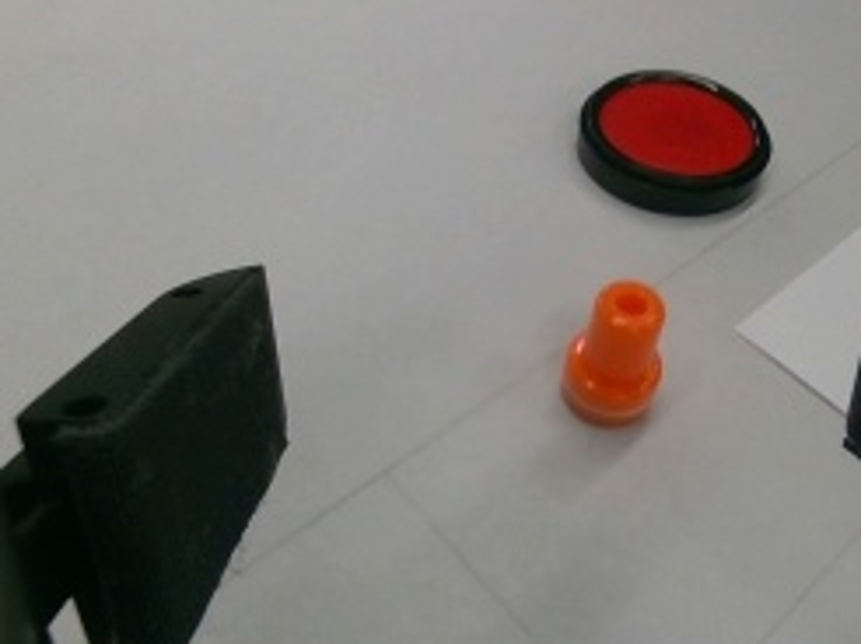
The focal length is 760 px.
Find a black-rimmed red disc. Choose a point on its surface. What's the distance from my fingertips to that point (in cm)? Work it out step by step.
Where the fingertips would meet: at (551, 352), depth ≈ 10.8 cm
Black-rimmed red disc: at (673, 138), depth ≈ 26.6 cm
Ahead = object depth - fingertip depth = 26.6 - 10.8 = 15.8 cm
Right of the fingertips ≈ 5.0 cm
Down from the fingertips ≈ -8.2 cm
Distance = sqrt(ahead^2 + right^2 + down^2) = sqrt(15.8^2 + 5.0^2 + (-8.2)^2) = 18.5 cm
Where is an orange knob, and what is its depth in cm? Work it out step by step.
Pixel: (614, 365)
Edges: (609, 425), (618, 285)
Apparent size = sqrt((618 - 609)^2 + (425 - 285)^2) = 140 px
Actual size ≈ 3.8 cm
Distance = focal length * actual size / apparent size = 760 * 3.8 / 140 = 20.6 cm
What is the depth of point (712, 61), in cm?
31.9
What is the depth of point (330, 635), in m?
0.17
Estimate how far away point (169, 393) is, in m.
0.08
